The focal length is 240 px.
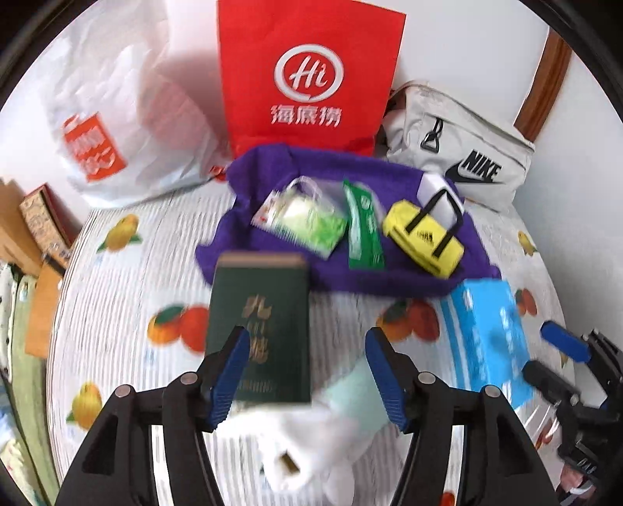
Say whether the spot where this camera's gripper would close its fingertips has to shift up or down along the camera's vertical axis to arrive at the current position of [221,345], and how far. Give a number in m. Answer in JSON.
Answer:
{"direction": "down", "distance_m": 0.019}

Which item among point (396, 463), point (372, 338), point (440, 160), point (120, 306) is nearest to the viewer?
point (372, 338)

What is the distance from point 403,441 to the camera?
179 mm

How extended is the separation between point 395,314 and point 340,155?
0.239 meters

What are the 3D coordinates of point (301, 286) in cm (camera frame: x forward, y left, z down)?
(19.0, 0.4, 1.3)

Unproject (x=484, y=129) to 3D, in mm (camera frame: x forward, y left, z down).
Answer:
(278, -312, -249)

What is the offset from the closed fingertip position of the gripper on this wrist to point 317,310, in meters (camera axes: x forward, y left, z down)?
(0.113, -0.010, 0.007)

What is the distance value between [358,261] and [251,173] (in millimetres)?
184

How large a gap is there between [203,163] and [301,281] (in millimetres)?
245

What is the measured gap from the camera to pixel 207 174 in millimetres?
317

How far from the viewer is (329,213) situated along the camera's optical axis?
266 mm

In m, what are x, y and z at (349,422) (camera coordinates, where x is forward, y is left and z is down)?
(0.190, -0.039, 0.143)

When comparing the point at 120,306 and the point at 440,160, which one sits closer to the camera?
the point at 120,306

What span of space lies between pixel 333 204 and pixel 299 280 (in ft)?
0.409

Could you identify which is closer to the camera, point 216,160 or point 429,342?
point 429,342

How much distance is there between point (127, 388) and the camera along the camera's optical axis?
0.199ft

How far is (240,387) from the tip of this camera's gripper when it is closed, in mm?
66

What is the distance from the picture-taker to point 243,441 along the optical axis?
17.2 centimetres

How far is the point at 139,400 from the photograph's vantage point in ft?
0.201

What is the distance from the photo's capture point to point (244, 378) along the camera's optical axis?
0.148 meters

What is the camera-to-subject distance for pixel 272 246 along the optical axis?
268 millimetres

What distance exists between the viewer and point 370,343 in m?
0.109

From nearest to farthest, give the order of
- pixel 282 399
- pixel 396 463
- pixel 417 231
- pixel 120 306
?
1. pixel 282 399
2. pixel 396 463
3. pixel 120 306
4. pixel 417 231

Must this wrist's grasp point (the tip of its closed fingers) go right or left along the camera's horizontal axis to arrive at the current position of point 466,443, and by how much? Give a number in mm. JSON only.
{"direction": "right", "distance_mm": 54}

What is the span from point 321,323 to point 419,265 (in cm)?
14.7

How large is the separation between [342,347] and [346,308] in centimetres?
4.2

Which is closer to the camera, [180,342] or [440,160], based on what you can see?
[180,342]
